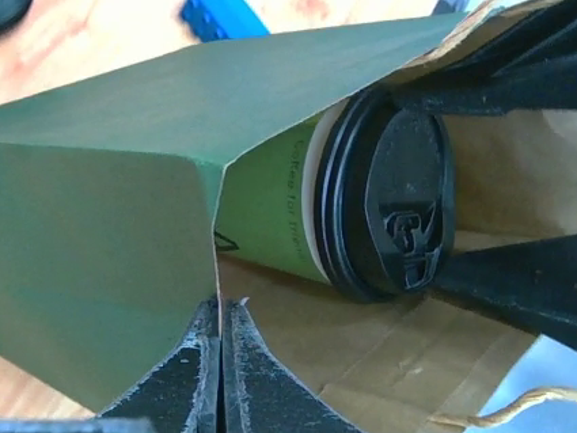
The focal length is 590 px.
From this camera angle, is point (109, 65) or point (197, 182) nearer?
point (197, 182)

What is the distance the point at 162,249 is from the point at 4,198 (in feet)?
0.261

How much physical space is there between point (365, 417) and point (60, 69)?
0.337 metres

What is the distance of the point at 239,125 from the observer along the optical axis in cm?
14.5

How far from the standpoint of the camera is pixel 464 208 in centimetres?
28.2

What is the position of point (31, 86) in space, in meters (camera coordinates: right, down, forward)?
(-0.183, -0.093, 0.405)

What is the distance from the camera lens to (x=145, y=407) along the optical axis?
0.260 feet

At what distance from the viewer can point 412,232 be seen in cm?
24.0

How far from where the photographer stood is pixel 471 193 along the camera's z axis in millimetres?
277

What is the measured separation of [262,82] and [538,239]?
14.7 cm

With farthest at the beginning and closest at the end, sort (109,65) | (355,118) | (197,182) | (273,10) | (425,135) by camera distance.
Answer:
1. (273,10)
2. (109,65)
3. (425,135)
4. (355,118)
5. (197,182)

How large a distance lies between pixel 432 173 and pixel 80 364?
0.521ft

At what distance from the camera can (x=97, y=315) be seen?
18.3cm

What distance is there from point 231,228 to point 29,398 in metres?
0.189

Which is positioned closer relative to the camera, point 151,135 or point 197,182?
point 197,182

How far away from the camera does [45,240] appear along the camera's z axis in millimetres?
183

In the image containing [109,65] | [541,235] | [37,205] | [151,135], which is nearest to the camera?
[151,135]

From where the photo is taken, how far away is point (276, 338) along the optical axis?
25.7cm

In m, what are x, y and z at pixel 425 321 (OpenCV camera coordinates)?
(0.057, 0.044, 0.251)

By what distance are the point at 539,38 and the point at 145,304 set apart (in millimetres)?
154

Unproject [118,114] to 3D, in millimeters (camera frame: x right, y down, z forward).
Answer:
(-55, -33, 185)

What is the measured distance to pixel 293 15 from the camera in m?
0.562
